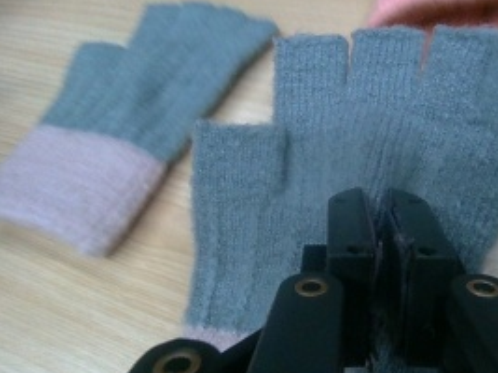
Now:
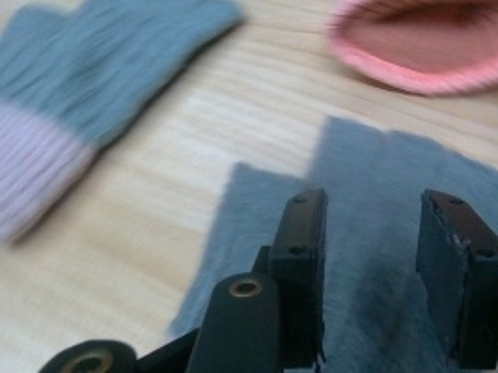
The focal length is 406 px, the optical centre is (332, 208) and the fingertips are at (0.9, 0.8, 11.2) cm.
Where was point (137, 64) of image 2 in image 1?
[193, 86]
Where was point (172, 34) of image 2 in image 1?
[220, 56]
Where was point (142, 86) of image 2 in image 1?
[200, 105]
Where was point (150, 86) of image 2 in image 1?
[206, 105]
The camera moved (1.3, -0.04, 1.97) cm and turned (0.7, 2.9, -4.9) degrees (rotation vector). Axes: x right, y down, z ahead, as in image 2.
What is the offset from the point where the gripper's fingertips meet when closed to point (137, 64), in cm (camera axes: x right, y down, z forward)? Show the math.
In image 1: (193, 86)
Lens distortion: small
With the camera's turn undone = (193, 86) rotated by (-0.7, -2.9, 4.9) degrees = (181, 77)
Shift in x = 181 − 137 = 44 px
Pixels from centre = 181 − 332 = -151 px
Depth = (focal length × move right − pixels from centre × move ahead) ÷ shift = (406 × 1.3 − (-151) × 1.97) ÷ 44 = (527.8 − (-297.47)) ÷ 44 = 825.27 ÷ 44 = 18.8 cm
Right of the camera = (x − centre x) × depth ÷ focal length = (137 − 332) × 18.8 ÷ 406 = -9.0 cm
Down from the camera = (y − centre y) × depth ÷ focal length = (64 − 208) × 18.8 ÷ 406 = -6.7 cm
From the fingertips = (right, down, depth) − fingertips = (-9.0, -6.7, 18.8) − (0.9, 0.8, 11.2) = (-9.9, -7.5, 7.6) cm
Would closing now pinch that exact spot? no
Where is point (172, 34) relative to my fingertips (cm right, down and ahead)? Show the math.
In image 1: (220, 56)
Lens distortion: small
With the camera's turn undone = (220, 56) rotated by (-0.7, -2.9, 4.9) degrees = (212, 49)
Shift in x = 212 − 172 = 40 px
Pixels from centre = 212 − 332 = -120 px
Depth = (focal length × move right − pixels from centre × move ahead) ÷ shift = (406 × 1.3 − (-120) × 1.97) ÷ 40 = (527.8 − (-236.4)) ÷ 40 = 764.2 ÷ 40 = 19.1 cm
Right of the camera = (x − centre x) × depth ÷ focal length = (172 − 332) × 19.1 ÷ 406 = -7.5 cm
Down from the camera = (y − centre y) × depth ÷ focal length = (34 − 208) × 19.1 ÷ 406 = -8.2 cm
From the fingertips = (right, down, depth) − fingertips = (-7.5, -8.2, 19.1) − (0.9, 0.8, 11.2) = (-8.4, -9.0, 7.9) cm
Would closing now pinch that exact spot? no
